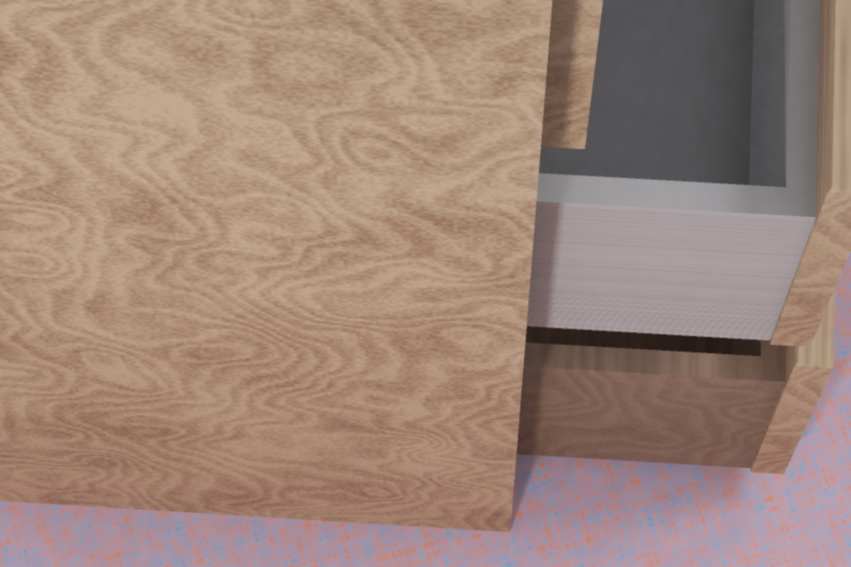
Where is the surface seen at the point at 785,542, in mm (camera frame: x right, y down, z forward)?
(130, 94, 964)

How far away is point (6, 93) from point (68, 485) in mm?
369

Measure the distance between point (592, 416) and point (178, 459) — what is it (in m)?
0.14

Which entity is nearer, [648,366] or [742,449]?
[648,366]

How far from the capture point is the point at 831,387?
0.98 metres

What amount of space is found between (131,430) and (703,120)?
209 millimetres

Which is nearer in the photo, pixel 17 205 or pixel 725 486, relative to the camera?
pixel 17 205

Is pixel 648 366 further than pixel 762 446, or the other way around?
pixel 762 446

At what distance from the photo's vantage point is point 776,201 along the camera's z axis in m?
0.71

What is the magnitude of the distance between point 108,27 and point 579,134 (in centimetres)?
14.6

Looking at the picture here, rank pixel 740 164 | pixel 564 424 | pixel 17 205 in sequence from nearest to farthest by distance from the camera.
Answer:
1. pixel 17 205
2. pixel 740 164
3. pixel 564 424

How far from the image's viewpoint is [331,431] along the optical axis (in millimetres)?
850

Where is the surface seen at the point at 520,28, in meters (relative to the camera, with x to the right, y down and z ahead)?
(0.019, -0.052, 0.542)

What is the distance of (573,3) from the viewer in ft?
1.92

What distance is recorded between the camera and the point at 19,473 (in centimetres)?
93.1

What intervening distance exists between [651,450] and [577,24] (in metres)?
0.37

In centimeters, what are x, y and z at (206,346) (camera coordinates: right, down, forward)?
(-6.3, 1.8, 77.0)

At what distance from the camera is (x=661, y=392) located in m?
0.87

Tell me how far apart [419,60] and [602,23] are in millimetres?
289

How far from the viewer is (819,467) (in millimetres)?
973

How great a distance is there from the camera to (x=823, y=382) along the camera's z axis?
84.4 cm

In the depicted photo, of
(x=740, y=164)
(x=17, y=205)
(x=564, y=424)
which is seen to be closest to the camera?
(x=17, y=205)

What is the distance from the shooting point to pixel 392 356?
767 millimetres
